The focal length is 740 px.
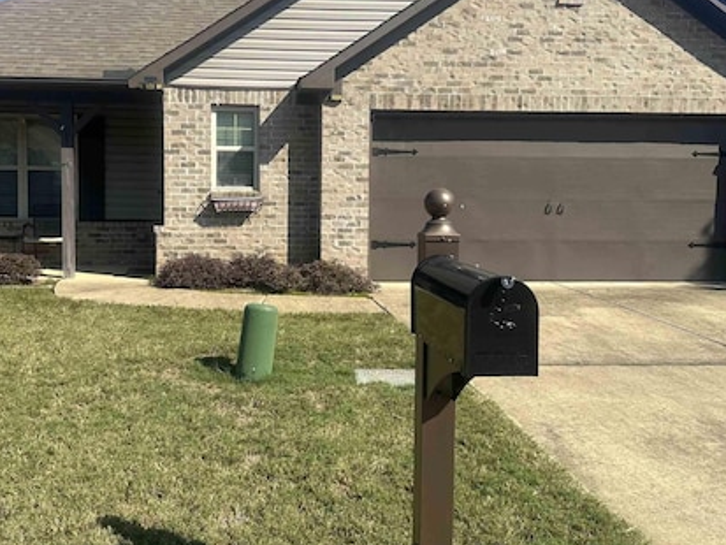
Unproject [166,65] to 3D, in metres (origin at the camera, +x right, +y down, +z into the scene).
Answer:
(-2.96, -3.10, 10.86)

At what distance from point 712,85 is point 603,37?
1.87 meters

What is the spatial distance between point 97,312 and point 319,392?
4.18 meters

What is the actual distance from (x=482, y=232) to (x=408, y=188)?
1.35m

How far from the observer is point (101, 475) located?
4108 mm

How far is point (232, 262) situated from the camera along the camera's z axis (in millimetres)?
11170

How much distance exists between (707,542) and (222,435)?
2741mm

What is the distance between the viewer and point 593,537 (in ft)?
12.0

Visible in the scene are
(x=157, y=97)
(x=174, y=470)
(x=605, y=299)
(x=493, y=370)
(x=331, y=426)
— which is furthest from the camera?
(x=157, y=97)

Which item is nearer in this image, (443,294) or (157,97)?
(443,294)

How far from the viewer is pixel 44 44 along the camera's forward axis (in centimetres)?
1248

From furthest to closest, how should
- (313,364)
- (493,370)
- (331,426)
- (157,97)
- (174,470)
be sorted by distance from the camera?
1. (157,97)
2. (313,364)
3. (331,426)
4. (174,470)
5. (493,370)

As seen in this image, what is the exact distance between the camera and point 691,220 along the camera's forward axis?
484 inches

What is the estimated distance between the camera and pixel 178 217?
11460mm

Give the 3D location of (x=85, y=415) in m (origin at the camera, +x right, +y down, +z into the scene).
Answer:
(-1.92, 0.99, 5.07)

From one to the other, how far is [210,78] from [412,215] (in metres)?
3.83

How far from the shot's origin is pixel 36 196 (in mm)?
13228

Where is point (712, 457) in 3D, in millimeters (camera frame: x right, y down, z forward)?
(2104, 1114, 4753)

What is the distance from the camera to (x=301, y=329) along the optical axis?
8.10 m

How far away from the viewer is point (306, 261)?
1185 centimetres

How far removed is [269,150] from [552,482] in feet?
27.4

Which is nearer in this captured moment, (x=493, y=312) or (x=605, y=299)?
(x=493, y=312)

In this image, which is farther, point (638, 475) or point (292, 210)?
point (292, 210)
